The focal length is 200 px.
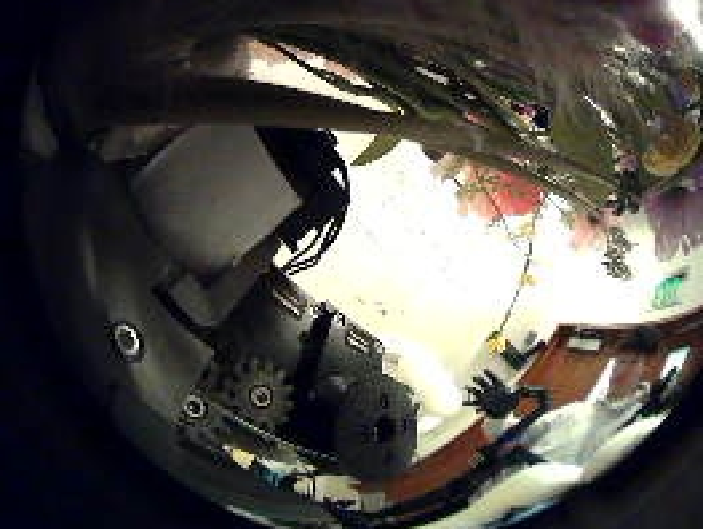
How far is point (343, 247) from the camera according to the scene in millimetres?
1314

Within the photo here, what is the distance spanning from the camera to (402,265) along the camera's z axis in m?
1.294

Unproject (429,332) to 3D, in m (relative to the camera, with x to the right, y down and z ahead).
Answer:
(0.461, 0.460, 1.285)

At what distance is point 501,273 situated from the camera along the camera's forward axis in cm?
126.5

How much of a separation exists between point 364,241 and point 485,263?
84.8 centimetres

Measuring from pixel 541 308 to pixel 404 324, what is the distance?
1.110 meters

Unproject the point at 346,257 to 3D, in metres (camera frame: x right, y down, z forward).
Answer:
(-0.034, -0.040, 1.312)

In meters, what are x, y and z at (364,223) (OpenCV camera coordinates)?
(0.084, -0.262, 1.308)

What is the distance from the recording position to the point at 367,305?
4.271ft

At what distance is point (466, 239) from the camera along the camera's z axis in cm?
127.6

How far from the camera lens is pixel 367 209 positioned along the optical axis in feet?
4.288

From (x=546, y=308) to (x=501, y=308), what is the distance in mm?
493

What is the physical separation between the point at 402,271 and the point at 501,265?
73.4cm

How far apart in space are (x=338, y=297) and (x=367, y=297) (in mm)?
176

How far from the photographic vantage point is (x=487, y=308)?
49.90 inches

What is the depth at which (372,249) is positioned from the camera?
1303mm

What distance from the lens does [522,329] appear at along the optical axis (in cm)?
126.2
